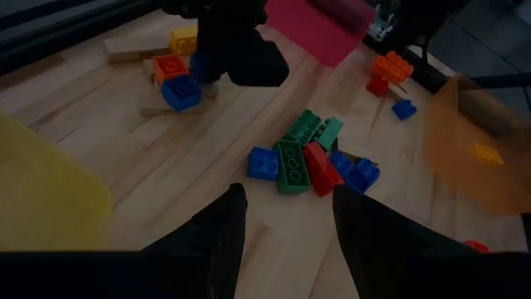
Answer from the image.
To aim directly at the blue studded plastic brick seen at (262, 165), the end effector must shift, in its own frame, down.
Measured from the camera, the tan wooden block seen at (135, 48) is 0.337 metres away.
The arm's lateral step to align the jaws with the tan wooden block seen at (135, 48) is 0.177 metres to the left.
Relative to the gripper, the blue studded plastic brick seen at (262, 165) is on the left.
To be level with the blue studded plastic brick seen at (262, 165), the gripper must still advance 0.189 metres.
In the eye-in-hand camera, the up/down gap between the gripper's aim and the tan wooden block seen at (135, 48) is 0.063 metres up.
